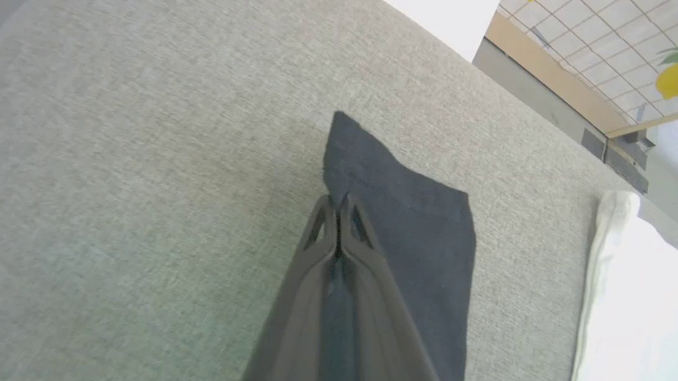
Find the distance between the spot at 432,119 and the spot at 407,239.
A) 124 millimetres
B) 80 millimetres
B
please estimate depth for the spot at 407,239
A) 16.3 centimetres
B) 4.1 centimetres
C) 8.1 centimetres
A
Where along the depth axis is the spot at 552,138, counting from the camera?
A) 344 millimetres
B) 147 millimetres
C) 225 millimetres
C
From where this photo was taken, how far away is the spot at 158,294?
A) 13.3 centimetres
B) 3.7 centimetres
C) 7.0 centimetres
A
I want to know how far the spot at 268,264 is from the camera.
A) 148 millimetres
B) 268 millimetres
A
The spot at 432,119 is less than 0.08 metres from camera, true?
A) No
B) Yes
A
